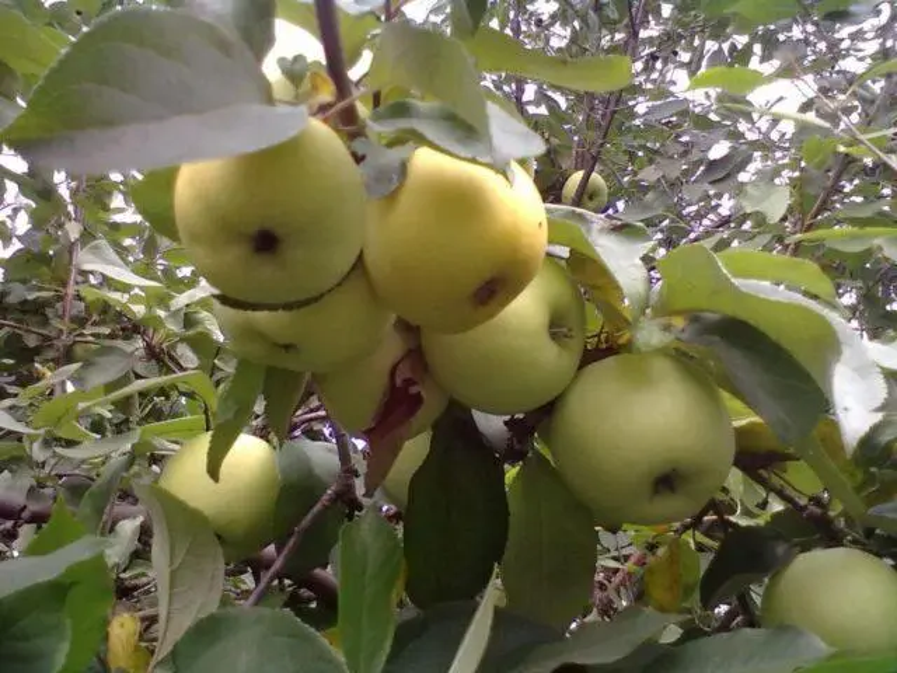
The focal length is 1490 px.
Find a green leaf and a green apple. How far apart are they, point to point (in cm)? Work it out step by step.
Green leaf: pixel (454, 515), depth ~ 60.0 cm
Green apple: pixel (641, 439), depth ~ 55.9 cm
Difference in the image plane ~ 7.7 cm
Depth difference = 60.0 - 55.9 = 4.1 cm
Straight-line distance = sqrt(difference in the image plane**2 + depth difference**2) = sqrt(7.7**2 + 4.1**2) = 8.7 cm
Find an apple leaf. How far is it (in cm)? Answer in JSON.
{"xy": [784, 327], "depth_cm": 53.8}
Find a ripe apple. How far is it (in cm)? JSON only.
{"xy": [274, 218], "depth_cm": 46.6}
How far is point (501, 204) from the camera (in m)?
0.501
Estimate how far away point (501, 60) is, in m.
0.562
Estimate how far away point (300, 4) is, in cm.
54.5
